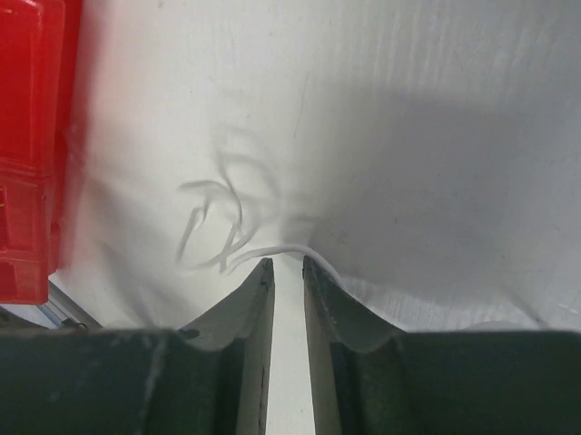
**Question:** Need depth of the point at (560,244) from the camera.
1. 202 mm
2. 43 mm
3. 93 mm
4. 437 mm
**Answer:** 3

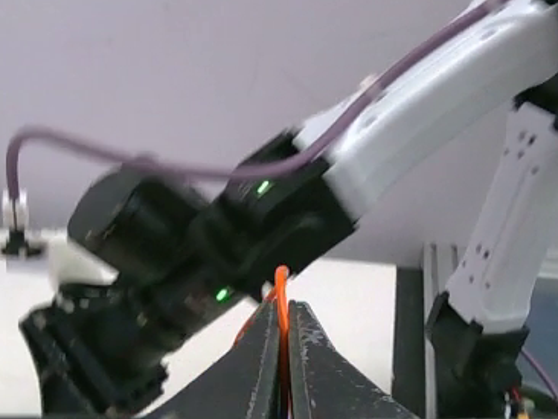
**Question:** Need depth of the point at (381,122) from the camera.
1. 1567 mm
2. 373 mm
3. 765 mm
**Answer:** 2

